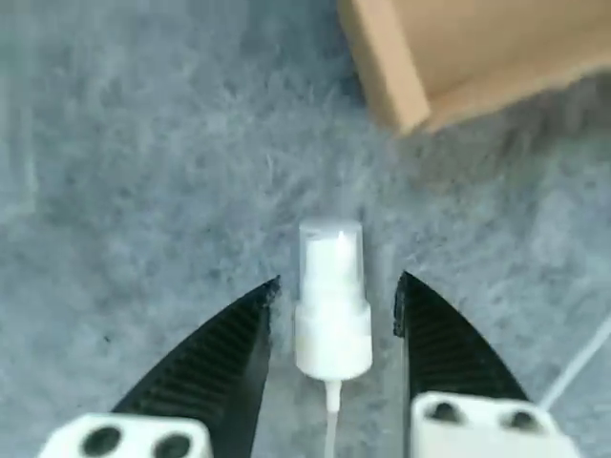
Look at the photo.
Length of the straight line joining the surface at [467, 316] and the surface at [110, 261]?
I'd say 11.2cm.
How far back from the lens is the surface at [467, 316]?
13.5cm from the camera.
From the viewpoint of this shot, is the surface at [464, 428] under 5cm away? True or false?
False
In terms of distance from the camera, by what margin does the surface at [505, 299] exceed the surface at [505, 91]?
My estimate is 5.7cm.
